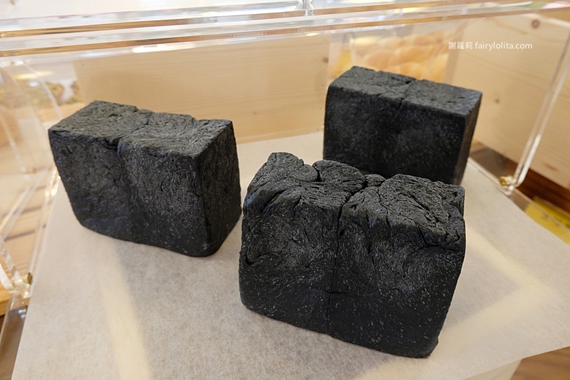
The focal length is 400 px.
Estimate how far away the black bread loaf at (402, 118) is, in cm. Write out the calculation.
Endpoints: (325, 110), (472, 140)
Actual size ≈ 21.0 cm
Size in the image = √((472 − 325)² + (140 − 110)²) = 150 px
Distance from the camera = focal length × actual size / size in the image = 400 × 21.0 / 150 = 56.0 cm
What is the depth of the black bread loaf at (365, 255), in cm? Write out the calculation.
Endpoints: (241, 230), (459, 276)
Actual size ≈ 20.8 cm
Size in the image = √((459 − 241)² + (276 − 230)²) = 223 px
Distance from the camera = focal length × actual size / size in the image = 400 × 20.8 / 223 = 37.3 cm
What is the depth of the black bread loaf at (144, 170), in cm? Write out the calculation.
Endpoints: (57, 170), (239, 170)
Actual size ≈ 21.9 cm
Size in the image = 239 − 57 = 182 px
Distance from the camera = focal length × actual size / size in the image = 400 × 21.9 / 182 = 48.1 cm
